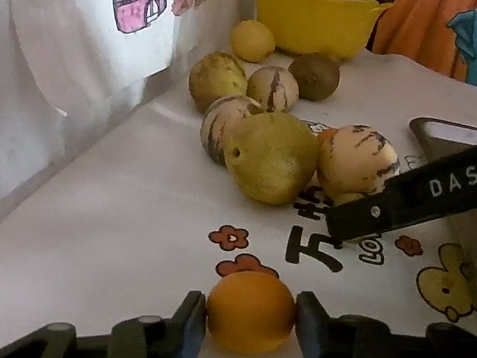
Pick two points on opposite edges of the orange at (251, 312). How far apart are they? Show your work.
Actual span ≈ 3.2 cm
Edge pixels: (251, 270), (251, 356)
Span in the image = 356 − 270 = 86 px
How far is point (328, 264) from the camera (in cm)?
21.7
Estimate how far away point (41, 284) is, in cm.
17.0
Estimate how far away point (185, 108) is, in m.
0.357
